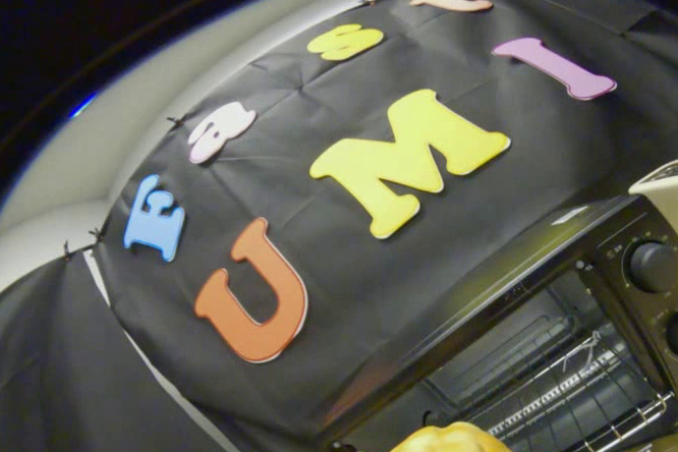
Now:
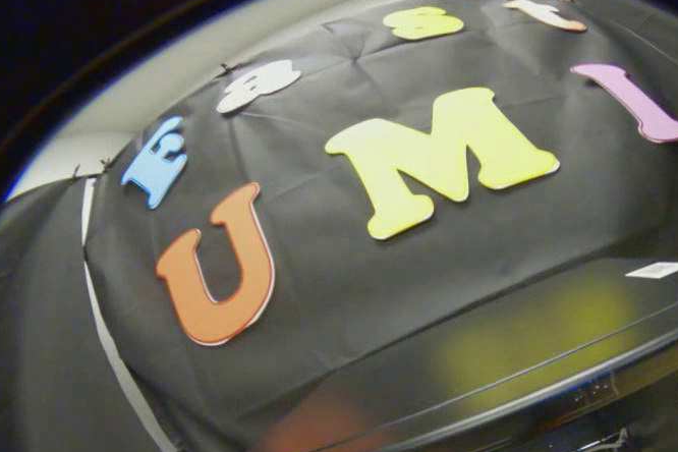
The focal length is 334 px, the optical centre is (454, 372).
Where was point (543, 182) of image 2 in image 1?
[501, 159]
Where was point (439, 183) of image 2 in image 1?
[416, 181]
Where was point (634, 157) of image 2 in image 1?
[572, 118]
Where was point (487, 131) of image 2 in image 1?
[440, 127]
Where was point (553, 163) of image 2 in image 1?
[504, 141]
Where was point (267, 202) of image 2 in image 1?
[278, 231]
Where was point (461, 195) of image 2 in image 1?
[438, 187]
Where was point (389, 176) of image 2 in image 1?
[374, 185]
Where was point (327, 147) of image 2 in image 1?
[312, 173]
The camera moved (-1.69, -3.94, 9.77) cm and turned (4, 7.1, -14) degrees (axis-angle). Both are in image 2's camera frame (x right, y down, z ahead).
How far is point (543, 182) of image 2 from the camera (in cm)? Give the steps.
Match in image 1: (501, 159)
Lens distortion: too large to triangulate
Depth ≈ 43.9 cm
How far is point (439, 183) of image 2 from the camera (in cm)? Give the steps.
Match in image 1: (416, 181)
Lens distortion: too large to triangulate
Depth ≈ 46.0 cm
